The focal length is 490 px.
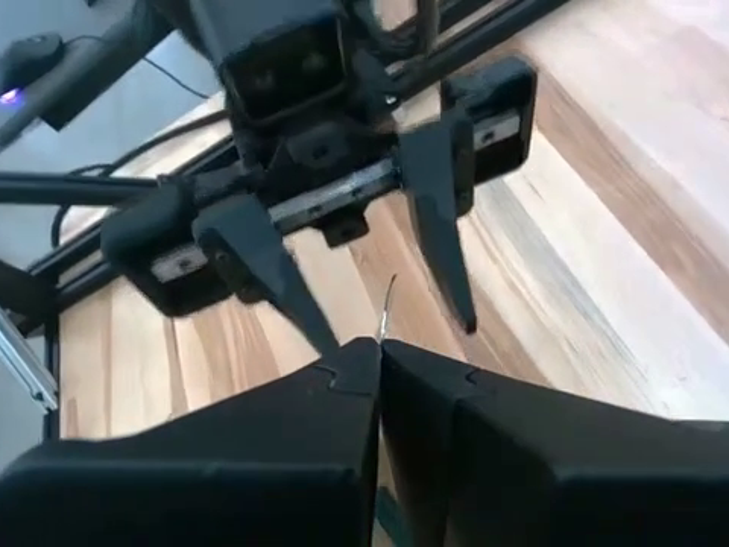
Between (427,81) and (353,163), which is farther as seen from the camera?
(427,81)

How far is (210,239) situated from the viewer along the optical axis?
0.539 feet

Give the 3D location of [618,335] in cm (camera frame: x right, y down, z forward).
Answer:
(14.8, 3.6, 29.7)

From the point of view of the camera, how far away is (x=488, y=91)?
0.198 m

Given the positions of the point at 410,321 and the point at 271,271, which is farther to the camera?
the point at 410,321

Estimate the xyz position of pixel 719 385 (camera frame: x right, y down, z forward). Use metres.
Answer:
(0.186, 0.059, 0.269)

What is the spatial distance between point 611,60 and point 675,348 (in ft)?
0.724

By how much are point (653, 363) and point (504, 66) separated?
0.624ft

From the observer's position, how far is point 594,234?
326 mm

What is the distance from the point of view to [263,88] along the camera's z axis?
17.6 cm

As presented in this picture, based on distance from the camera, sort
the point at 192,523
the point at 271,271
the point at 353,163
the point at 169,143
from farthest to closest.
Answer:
the point at 169,143, the point at 353,163, the point at 271,271, the point at 192,523

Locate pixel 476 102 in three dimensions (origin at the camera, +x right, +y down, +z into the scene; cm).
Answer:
(4.4, -6.8, 20.0)

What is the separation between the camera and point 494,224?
1.165 feet

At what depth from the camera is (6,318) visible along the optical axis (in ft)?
1.453

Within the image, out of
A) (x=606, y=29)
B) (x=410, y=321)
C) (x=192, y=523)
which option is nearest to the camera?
(x=192, y=523)

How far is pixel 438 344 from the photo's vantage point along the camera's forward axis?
1.096 ft

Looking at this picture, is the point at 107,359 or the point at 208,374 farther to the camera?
the point at 107,359

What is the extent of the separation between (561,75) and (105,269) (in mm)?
445

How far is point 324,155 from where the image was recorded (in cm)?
18.8

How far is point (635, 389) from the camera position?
0.924 ft

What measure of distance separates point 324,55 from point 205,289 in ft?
0.350

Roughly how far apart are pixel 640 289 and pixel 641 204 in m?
0.059

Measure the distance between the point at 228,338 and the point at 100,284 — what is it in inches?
7.24
